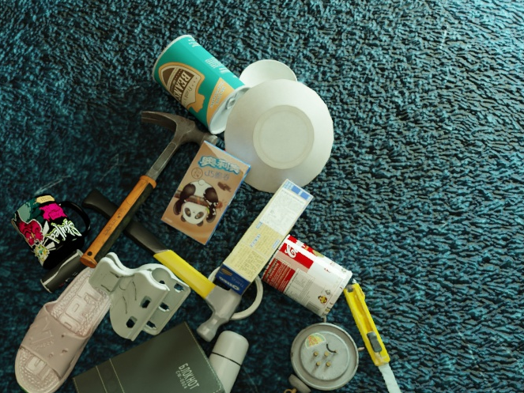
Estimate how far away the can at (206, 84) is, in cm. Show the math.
Endpoints: (164, 48), (230, 111)
True span ~ 15.6 cm
Span in the image = sqrt((230 - 164)**2 + (111 - 48)**2) = 91 px
Focal length ~ 730 px
Depth = focal length * true span / span in the image = 730 * 15.6 / 91 = 125.1 cm
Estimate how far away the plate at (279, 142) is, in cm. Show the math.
Endpoints: (275, 79), (275, 192)
True span ~ 18.7 cm
Span in the image = 192 - 79 = 113 px
Depth = focal length * true span / span in the image = 730 * 18.7 / 113 = 120.8 cm
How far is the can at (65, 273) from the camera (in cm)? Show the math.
Endpoints: (42, 285), (82, 254)
True span ~ 8.5 cm
Span in the image = sqrt((82 - 42)**2 + (285 - 254)**2) = 51 px
Depth = focal length * true span / span in the image = 730 * 8.5 / 51 = 121.7 cm
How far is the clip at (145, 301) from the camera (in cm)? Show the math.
Endpoints: (97, 264), (170, 320)
True span ~ 14.3 cm
Span in the image = sqrt((170 - 97)**2 + (320 - 264)**2) = 92 px
Depth = focal length * true span / span in the image = 730 * 14.3 / 92 = 113.5 cm
